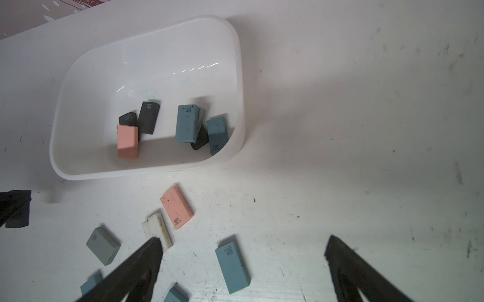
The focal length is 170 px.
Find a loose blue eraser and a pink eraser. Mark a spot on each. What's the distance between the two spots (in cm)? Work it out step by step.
Loose blue eraser: pixel (231, 265), depth ≈ 18.9 cm
Pink eraser: pixel (177, 206), depth ≈ 21.6 cm
Difference in the image plane ≈ 8.8 cm
Depth difference = 21.6 − 18.9 = 2.7 cm
Straight-line distance = √(difference in the image plane² + depth difference²) = √(8.8² + 2.7²) = 9.2 cm
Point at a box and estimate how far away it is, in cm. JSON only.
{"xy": [170, 52], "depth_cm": 23.2}
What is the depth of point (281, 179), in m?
0.204
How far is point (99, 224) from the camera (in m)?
0.248
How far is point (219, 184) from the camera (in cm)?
22.0
